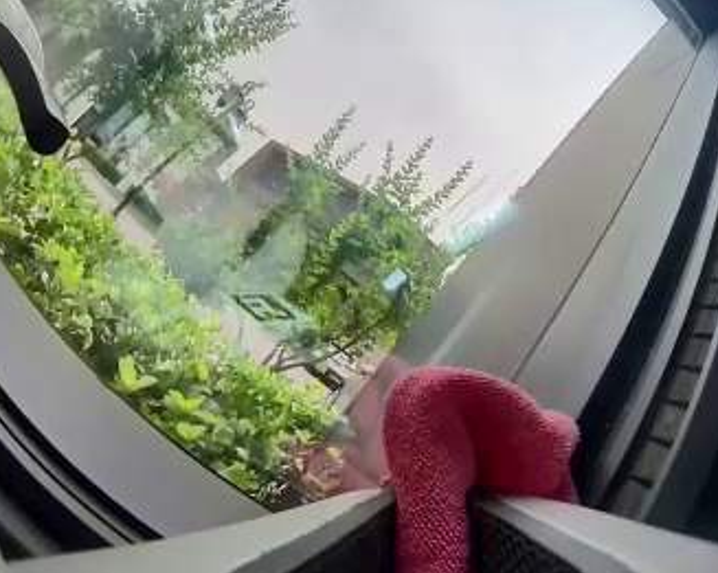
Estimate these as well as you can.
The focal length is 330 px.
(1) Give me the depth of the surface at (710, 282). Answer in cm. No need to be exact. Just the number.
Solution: 9
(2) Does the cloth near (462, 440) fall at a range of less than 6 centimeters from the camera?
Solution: No
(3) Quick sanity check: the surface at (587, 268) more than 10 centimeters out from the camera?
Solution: Yes
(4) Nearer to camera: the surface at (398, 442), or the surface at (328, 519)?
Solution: surface at (328, 519)
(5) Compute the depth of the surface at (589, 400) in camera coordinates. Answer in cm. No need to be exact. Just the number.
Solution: 10
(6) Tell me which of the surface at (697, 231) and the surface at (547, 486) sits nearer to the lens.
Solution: surface at (547, 486)
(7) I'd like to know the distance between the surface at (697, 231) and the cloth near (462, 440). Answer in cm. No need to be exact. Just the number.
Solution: 15
